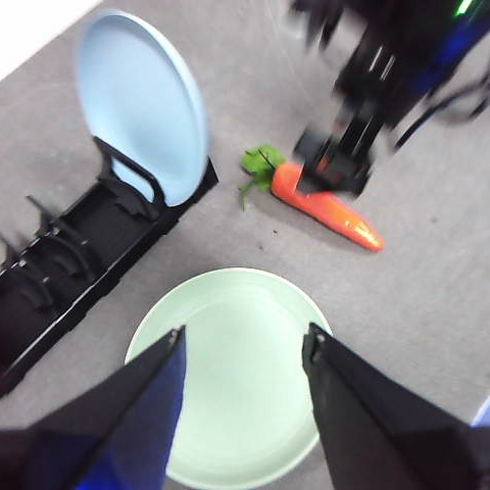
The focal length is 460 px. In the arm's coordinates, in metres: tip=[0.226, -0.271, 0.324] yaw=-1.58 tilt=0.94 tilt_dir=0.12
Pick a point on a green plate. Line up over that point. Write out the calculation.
Green plate: at (239, 419)
Going straight down, the gripper lands at: (314, 476)
Offset right in the picture ≈ -0.062 m
Offset up in the picture ≈ 0.046 m
Picture right, in the arm's axes = (cos(yaw), sin(yaw)) = (cos(-1.58), sin(-1.58)) = (-0.009, -1.000)
Picture up, in the arm's axes = (-sin(yaw), cos(yaw)) = (1.000, -0.009)
Move = offset right · picture right + offset up · picture up = -0.062 · (-0.009, -1.000) + 0.046 · (1.000, -0.009) = (0.047, 0.062) m
Goal = tip + move = (0.226, -0.271) + (0.047, 0.062) = (0.273, -0.209) m
Length of the move = √(0.047² + 0.062²) = 0.078 m
Lined up before the move (within 0.02 m)? 0.078 ≥ 0.02, so no
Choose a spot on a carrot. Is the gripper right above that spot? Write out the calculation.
Carrot: at (331, 209)
Going straight down, the gripper lands at: (314, 476)
Offset right in the picture ≈ 0.041 m
Offset up in the picture ≈ 0.242 m
Picture right, in the arm's axes = (cos(yaw), sin(yaw)) = (cos(-1.58), sin(-1.58)) = (-0.009, -1.000)
Picture up, in the arm's axes = (-sin(yaw), cos(yaw)) = (1.000, -0.009)
Move = offset right · picture right + offset up · picture up = 0.041 · (-0.009, -1.000) + 0.242 · (1.000, -0.009) = (0.242, -0.043) m
Goal = tip + move = (0.226, -0.271) + (0.242, -0.043) = (0.468, -0.314) m
Length of the move = √(0.242² + (-0.043)²) = 0.246 m
Lined up (within 0.02 m)? 0.246 ≥ 0.02, so no
